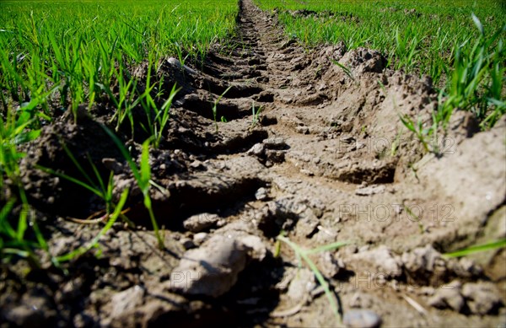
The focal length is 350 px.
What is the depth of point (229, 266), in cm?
26.5
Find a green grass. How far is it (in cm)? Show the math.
Location: (313, 266)
Edges: (282, 233), (341, 309)
Size in pixels = sqrt((341 - 282)^2 + (309 - 233)^2) = 96 px
True size: about 7.2 cm
Depth = focal length * true size / size in pixels = 350 * 7.2 / 96 = 26.2 cm
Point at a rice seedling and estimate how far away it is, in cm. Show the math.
Location: (141, 178)
Edges: (104, 126), (164, 247)
Size in pixels = sqrt((164 - 104)^2 + (247 - 126)^2) = 135 px
True size: about 10.5 cm
Depth = focal length * true size / size in pixels = 350 * 10.5 / 135 = 27.2 cm
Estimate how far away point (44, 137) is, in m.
0.32
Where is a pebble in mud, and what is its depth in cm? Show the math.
Location: (210, 267)
Edges: (170, 289), (247, 247)
Size in pixels = sqrt((247 - 170)^2 + (289 - 247)^2) = 88 px
True size: about 6.6 cm
Depth = focal length * true size / size in pixels = 350 * 6.6 / 88 = 26.2 cm
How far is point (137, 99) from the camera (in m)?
0.35
